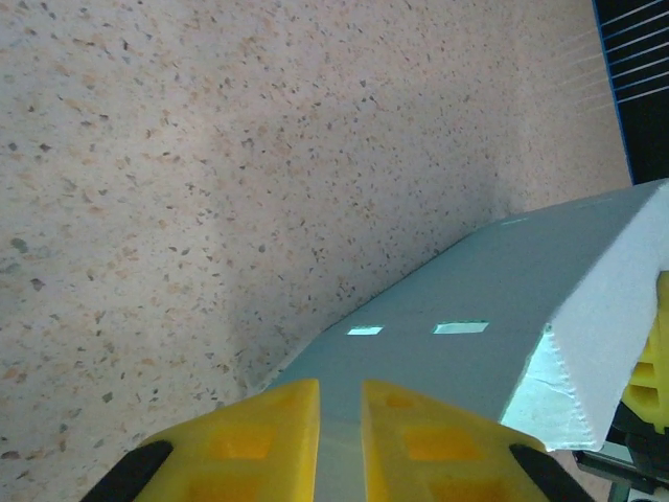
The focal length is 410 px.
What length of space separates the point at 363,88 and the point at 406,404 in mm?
180

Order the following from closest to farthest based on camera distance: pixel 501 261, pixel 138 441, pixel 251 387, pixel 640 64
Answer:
pixel 138 441 < pixel 251 387 < pixel 501 261 < pixel 640 64

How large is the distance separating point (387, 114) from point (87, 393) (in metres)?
0.191

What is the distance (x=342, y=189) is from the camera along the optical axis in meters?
0.200

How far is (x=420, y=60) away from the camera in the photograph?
25.4cm

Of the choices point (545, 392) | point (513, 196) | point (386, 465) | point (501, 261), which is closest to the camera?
point (386, 465)

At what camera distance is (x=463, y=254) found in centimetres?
22.3

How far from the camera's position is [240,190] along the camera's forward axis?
0.535 feet

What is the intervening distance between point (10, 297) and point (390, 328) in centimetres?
12.3

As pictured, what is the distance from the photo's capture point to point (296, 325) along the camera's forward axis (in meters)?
0.176

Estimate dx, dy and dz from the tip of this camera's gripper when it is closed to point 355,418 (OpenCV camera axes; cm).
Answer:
(0.5, 1.2, 1.9)

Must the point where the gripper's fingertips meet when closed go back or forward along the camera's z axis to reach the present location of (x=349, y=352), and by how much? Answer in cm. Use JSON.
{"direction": "forward", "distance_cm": 6.0}

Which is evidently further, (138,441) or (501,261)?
(501,261)

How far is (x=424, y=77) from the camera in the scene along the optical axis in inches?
10.07

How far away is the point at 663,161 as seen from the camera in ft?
1.932

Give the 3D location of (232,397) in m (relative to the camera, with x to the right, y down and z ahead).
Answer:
(-0.039, 0.056, 0.154)

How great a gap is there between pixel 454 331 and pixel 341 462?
0.055 meters

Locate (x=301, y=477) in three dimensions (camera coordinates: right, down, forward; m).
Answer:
(-0.005, 0.034, 0.061)

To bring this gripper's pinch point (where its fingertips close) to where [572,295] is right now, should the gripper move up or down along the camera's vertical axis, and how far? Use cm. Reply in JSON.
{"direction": "up", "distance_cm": 2.1}

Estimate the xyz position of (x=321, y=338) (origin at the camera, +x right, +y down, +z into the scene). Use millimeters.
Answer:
(-6, 39, 179)

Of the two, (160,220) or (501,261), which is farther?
(501,261)

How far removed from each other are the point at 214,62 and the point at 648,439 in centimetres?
24.5

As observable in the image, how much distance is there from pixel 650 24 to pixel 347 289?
2.048 ft

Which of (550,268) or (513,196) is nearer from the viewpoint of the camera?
(550,268)

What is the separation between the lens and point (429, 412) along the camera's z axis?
7.3cm

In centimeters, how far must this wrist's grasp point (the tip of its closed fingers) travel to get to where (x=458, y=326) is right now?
5.9

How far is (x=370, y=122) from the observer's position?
218 millimetres
